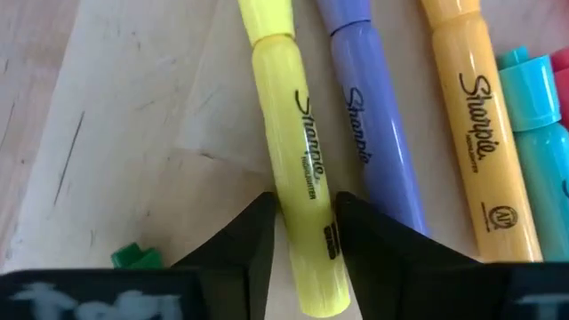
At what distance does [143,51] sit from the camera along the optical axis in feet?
0.347

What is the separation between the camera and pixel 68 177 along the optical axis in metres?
0.109

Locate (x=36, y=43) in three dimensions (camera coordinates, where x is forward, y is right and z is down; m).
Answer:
(0.104, -0.089, -0.042)

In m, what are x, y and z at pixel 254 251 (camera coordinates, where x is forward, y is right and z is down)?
(0.064, -0.006, 0.020)

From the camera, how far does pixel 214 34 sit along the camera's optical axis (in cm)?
10.7

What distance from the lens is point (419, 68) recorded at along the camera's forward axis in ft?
0.364

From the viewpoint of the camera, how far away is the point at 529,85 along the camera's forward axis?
98mm

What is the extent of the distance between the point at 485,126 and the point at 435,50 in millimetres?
32

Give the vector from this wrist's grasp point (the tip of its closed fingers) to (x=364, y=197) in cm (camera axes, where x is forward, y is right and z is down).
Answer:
(0.3, 2.1, -0.4)

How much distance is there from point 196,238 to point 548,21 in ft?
0.530

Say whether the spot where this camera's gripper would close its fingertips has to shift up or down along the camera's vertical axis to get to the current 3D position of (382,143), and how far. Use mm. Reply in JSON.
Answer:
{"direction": "up", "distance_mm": 24}

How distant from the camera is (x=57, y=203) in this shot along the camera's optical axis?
0.110m

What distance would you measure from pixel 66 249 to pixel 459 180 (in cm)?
15.7

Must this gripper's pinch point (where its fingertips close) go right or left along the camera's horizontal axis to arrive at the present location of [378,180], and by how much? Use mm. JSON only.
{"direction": "right", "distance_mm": 22}

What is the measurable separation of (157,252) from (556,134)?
5.92 inches

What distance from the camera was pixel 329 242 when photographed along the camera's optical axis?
0.096 m

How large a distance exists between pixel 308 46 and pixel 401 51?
0.036 metres

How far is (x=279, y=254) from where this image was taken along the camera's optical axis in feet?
0.370

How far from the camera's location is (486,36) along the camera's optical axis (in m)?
0.097

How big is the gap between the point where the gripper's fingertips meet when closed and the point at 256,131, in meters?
0.036

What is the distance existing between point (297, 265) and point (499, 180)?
0.076 metres

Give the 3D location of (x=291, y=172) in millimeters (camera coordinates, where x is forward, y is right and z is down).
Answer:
(93, 3, 4)
